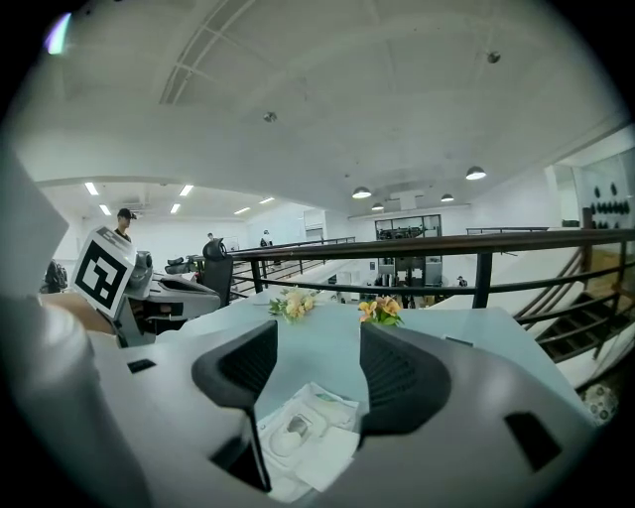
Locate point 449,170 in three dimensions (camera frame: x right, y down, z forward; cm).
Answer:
(427.7, -267.4, 362.2)

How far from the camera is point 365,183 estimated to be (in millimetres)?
5022

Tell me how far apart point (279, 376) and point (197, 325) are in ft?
1.503

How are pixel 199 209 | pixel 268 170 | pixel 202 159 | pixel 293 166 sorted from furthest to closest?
pixel 199 209 > pixel 293 166 > pixel 268 170 > pixel 202 159

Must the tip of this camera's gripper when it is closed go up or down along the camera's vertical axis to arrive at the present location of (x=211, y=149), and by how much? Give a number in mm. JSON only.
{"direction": "up", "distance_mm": 1805}

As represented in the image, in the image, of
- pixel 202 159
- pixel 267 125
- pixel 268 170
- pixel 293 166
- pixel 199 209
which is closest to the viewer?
pixel 202 159

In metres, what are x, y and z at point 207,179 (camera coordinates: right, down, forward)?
(-1.915, -1.243, 2.071)

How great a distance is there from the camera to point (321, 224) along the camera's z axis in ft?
18.061

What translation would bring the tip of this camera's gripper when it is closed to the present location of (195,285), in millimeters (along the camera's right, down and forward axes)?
(-176, -3, 76)

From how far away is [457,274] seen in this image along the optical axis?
14.837 feet

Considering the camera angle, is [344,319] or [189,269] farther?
[189,269]

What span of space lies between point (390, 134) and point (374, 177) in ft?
6.164

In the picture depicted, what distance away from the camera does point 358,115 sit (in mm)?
2324

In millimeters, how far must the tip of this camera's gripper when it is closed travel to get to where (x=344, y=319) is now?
451

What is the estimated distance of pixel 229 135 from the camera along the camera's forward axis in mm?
2047

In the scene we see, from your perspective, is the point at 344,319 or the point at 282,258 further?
the point at 282,258

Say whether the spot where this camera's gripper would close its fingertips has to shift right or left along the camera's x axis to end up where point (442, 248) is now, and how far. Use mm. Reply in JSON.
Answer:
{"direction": "right", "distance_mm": 489}

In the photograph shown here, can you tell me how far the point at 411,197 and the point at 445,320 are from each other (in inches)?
236.91

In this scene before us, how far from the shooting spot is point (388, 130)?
2.672 metres

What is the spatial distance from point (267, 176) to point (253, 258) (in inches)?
105.46

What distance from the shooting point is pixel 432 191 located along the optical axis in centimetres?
466.1

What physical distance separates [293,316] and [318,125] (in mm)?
3465

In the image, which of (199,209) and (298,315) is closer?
(298,315)

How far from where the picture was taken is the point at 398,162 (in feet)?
12.451

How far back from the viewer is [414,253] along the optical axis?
0.559m

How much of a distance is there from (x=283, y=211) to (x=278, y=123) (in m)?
3.820

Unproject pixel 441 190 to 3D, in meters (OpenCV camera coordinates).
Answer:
(4.529, -2.298, 4.456)
